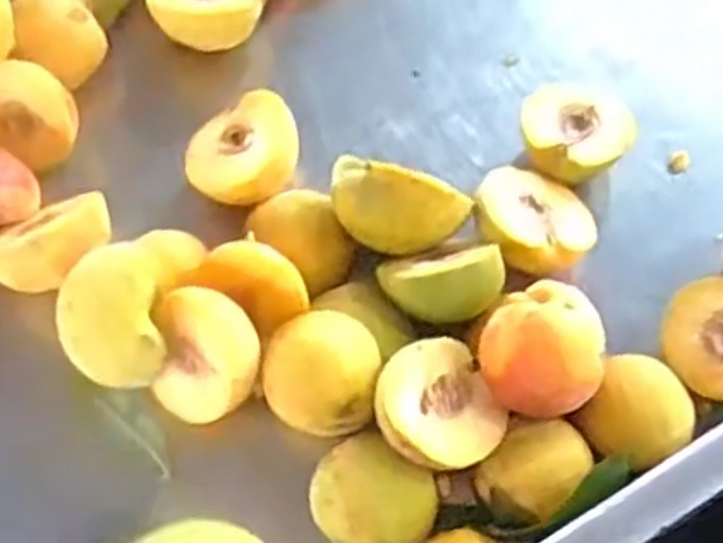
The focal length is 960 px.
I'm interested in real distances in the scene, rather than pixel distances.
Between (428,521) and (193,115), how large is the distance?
28.4 cm

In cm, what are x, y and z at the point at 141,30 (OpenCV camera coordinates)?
(-13.0, -14.3, 57.7)

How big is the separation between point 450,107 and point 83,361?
243 millimetres

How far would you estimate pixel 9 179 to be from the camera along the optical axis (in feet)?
1.608

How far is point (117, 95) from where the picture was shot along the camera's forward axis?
0.571m

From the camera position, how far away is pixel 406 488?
427 millimetres

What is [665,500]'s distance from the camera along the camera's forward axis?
1.299ft

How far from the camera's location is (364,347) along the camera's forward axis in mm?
438

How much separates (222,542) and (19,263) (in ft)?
0.638

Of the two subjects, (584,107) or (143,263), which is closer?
(143,263)

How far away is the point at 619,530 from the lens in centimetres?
39.4

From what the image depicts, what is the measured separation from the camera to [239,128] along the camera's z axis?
0.504m

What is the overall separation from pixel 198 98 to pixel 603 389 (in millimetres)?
295

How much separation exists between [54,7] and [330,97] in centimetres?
15.9

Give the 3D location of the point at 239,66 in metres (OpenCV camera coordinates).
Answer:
(-0.072, -0.122, 0.577)

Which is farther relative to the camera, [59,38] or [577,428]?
[59,38]

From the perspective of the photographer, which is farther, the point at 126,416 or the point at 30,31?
the point at 30,31

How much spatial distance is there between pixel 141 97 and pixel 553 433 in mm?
311

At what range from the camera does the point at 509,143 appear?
538mm

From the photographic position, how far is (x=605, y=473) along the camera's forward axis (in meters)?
0.428

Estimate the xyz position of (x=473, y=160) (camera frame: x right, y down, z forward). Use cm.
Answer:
(6.1, -6.1, 52.9)
